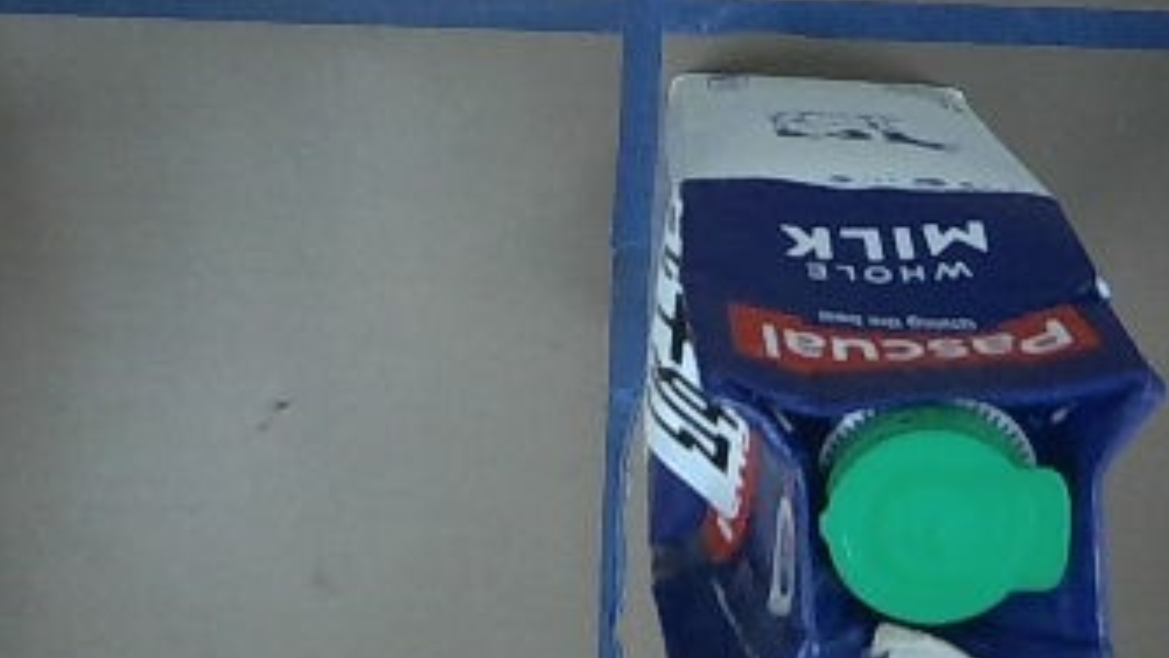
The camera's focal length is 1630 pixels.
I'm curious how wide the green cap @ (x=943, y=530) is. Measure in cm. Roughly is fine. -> Close to 4 cm.
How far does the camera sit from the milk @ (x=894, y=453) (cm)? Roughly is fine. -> The camera is 23 cm from the milk @ (x=894, y=453).
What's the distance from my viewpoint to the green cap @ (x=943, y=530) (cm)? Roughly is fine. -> Around 23 cm.
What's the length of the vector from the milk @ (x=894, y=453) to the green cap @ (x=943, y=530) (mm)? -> Looks like 14 mm.
